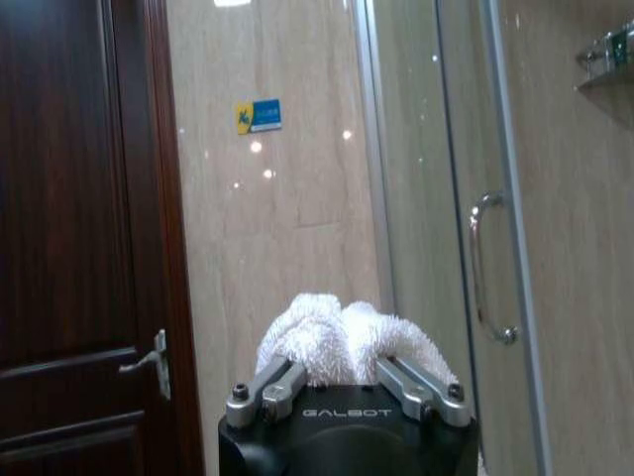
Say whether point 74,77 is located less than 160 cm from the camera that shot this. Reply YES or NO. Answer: YES
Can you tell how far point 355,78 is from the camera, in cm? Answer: About 88.4 cm
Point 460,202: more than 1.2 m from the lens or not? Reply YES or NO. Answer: NO
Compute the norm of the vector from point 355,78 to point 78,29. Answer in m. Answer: About 0.786 m
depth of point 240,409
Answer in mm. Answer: About 119 mm
